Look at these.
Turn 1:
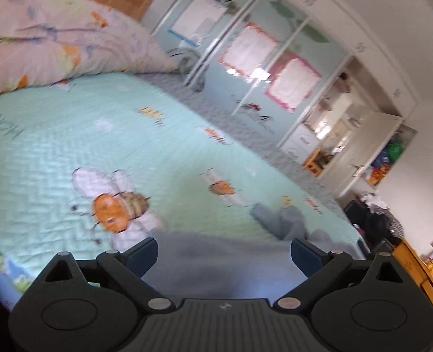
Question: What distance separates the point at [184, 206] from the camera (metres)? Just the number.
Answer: 0.41

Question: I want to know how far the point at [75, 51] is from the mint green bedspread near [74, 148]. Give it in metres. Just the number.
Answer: 0.39

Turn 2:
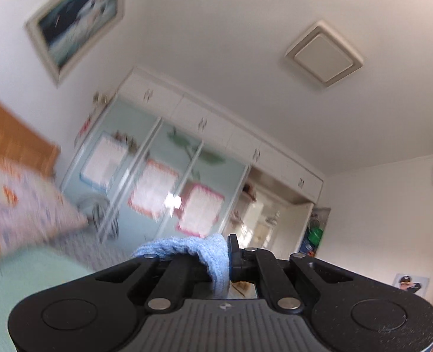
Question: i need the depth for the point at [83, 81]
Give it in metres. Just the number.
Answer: 1.66

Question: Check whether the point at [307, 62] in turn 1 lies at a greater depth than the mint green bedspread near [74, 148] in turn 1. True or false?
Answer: true

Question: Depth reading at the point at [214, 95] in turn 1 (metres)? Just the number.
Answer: 2.52

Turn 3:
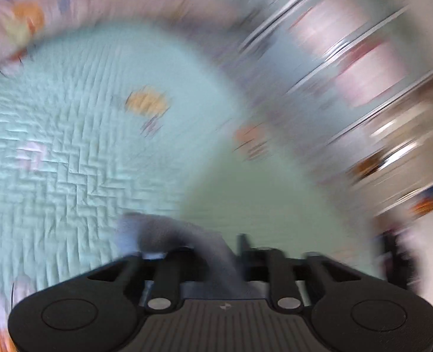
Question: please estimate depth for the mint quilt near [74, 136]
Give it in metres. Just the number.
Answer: 0.30

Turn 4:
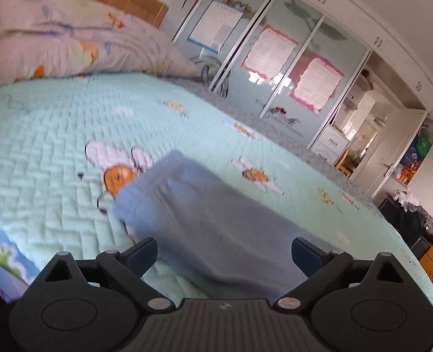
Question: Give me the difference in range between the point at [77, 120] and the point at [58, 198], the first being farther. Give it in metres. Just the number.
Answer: 0.14

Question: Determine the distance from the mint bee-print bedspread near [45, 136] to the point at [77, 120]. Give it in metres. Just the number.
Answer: 0.09

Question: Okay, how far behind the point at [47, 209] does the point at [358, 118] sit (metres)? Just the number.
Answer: 2.72

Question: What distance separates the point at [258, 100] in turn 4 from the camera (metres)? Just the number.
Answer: 2.48

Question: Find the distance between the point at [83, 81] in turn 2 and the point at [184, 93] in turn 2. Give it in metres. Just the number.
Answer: 1.50

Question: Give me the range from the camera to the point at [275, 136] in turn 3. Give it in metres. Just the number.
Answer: 0.78

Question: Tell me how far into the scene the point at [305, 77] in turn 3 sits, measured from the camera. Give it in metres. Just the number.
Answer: 1.97

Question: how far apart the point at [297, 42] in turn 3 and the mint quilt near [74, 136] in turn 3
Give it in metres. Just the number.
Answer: 2.20

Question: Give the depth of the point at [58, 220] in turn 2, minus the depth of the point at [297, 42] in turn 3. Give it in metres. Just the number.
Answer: -0.74

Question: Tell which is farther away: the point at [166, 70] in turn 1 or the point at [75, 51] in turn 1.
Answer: point at [166, 70] in turn 1

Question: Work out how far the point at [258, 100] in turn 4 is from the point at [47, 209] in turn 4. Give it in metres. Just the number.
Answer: 2.58

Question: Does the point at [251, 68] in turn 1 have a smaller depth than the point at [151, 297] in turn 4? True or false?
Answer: false

